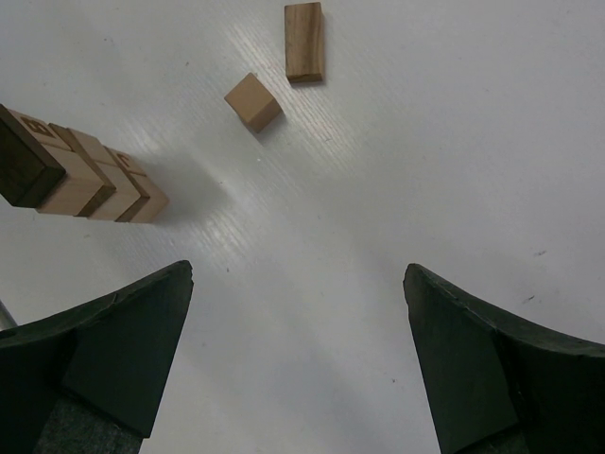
- An arrow drawn on the photo from the dark brown block at 30,172 to the plain oblong block at 305,59 points which way horizontally, left or right?
= right
- If a flash went off at the camera, which object would its light reach first, the plain oblong block at 305,59 or the dark brown block at 30,172?
= the dark brown block
- If a pointer moved straight across the picture from left to right, would it pass the plain oblong block at 305,59 before the dark brown block at 30,172?
= no
- In a depth map from this camera where larger values mean farther, would the plain oblong block at 305,59 have a larger value than the dark brown block at 30,172?
= yes
